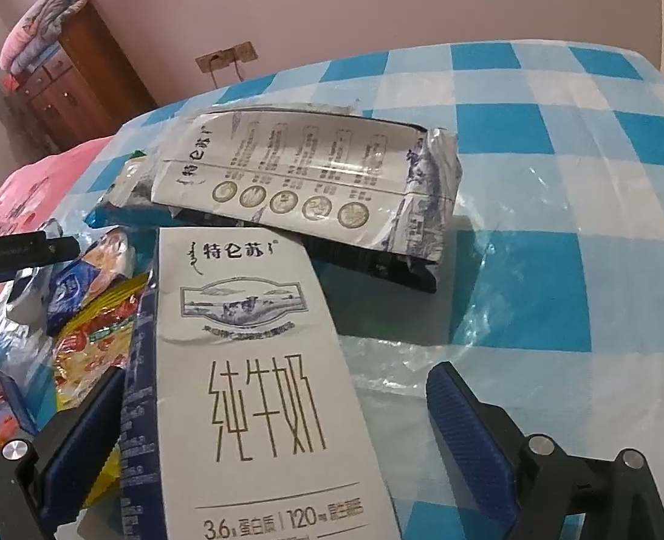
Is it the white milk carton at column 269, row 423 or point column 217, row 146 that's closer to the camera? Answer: the white milk carton at column 269, row 423
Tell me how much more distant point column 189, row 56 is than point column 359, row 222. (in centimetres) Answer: 137.5 cm
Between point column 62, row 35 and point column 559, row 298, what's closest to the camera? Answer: point column 559, row 298
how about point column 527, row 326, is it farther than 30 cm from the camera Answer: no
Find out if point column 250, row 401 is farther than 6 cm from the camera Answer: yes
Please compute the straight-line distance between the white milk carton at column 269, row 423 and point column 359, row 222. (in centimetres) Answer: 7.6 cm
